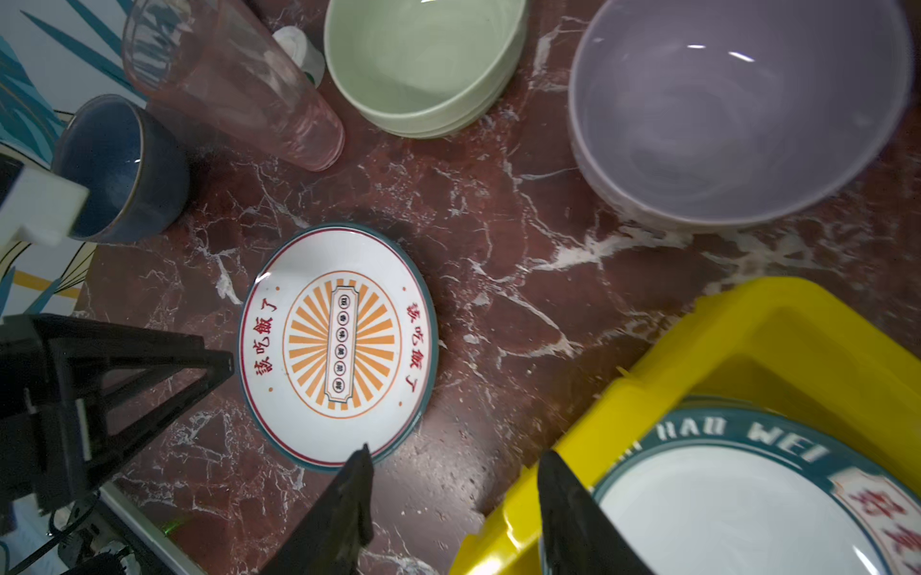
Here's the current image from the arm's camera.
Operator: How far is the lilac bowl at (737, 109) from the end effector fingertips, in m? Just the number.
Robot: 0.287
